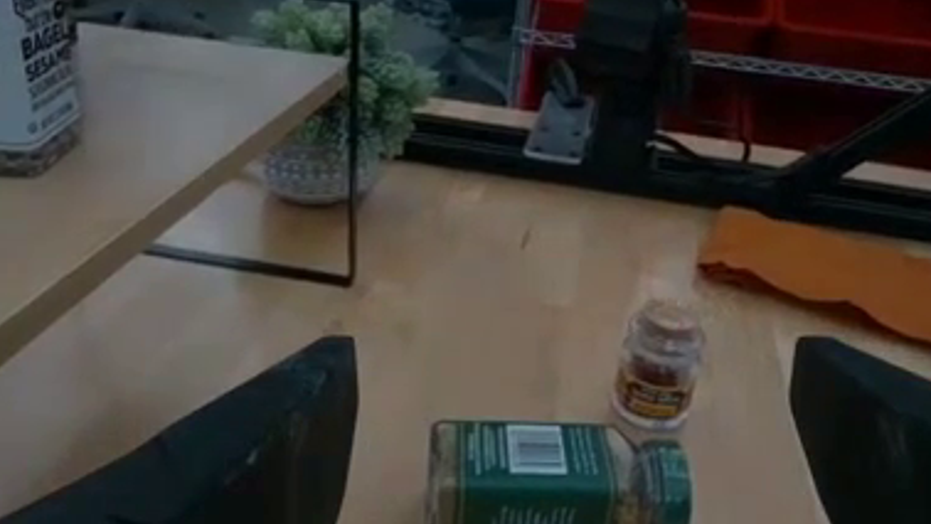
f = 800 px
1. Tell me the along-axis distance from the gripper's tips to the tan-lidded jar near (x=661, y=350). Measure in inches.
10 in
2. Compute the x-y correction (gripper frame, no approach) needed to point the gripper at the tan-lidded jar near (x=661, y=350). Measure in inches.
3 in right / 5 in down
